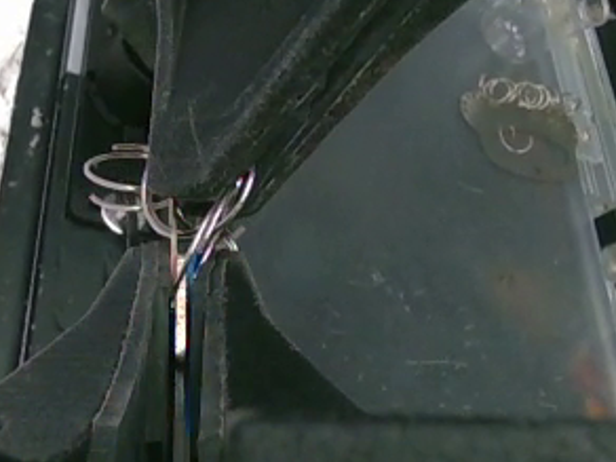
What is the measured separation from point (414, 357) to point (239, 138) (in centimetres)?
49.9

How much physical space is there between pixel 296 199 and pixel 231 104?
0.478 meters

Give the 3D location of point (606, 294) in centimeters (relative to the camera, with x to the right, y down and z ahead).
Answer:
(26.3, 5.4, 76.8)

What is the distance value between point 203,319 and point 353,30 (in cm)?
4.9

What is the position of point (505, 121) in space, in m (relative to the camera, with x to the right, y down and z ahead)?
(0.182, -0.103, 0.786)

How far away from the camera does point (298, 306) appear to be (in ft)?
1.864

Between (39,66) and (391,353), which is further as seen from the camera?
(391,353)

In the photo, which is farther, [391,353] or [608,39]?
[608,39]

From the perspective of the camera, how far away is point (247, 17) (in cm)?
12.9

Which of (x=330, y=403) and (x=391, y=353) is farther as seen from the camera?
(x=391, y=353)

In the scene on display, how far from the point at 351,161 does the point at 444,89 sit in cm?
15.8

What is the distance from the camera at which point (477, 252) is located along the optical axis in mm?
695

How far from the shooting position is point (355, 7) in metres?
0.121

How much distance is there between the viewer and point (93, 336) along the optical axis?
9.8 centimetres

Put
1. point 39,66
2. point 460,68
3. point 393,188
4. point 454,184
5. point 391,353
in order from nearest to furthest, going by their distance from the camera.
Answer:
point 39,66, point 391,353, point 393,188, point 454,184, point 460,68

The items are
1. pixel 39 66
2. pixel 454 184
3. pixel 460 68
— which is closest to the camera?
pixel 39 66

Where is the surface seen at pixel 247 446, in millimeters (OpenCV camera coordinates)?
(-2, 9, 34)

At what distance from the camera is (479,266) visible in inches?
27.13

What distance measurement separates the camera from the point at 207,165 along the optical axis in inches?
5.08

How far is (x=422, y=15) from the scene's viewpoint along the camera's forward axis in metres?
0.130

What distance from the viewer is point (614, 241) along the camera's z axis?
2.570ft

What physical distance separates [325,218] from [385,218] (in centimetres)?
5.8

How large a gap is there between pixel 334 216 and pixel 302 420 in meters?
0.586
